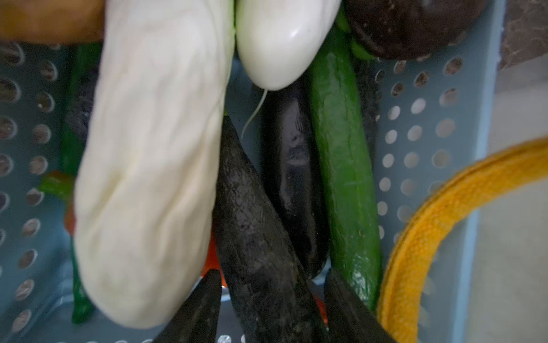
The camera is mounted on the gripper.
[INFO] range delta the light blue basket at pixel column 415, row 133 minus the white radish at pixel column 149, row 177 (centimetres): 5.6
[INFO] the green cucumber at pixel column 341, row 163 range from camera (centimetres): 10.3
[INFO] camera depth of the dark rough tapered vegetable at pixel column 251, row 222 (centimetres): 8.4
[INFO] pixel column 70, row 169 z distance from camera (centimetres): 10.3
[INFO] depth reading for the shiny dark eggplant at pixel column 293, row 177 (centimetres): 10.8
